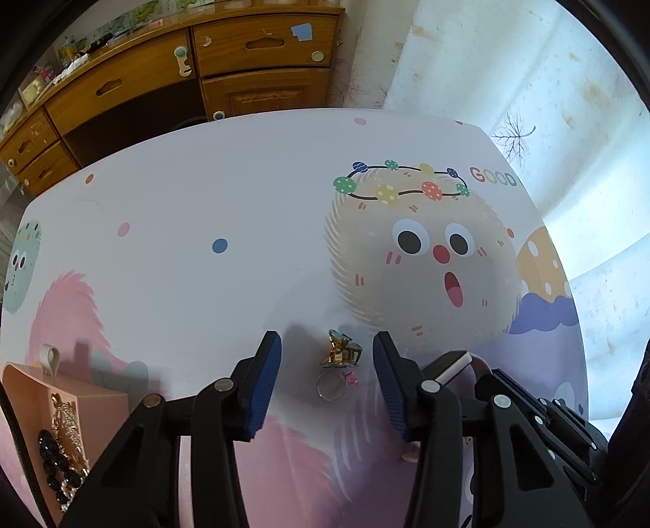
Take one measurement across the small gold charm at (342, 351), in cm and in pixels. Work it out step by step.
Physical span ≈ 1.7 cm
Opposite edges: (338, 367), (347, 335)
Span in pixels = √((347 - 338)² + (367 - 335)²) = 33 px
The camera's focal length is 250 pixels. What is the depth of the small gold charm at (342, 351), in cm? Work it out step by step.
Depth = focal length · physical span / span in pixels = 250 · 1.7 / 33 = 12.9 cm
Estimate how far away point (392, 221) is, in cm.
17.3
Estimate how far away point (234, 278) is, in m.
0.145
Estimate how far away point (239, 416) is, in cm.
6.8
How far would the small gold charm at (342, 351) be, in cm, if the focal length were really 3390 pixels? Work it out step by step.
Depth = focal length · physical span / span in pixels = 3390 · 1.7 / 33 = 174.6 cm
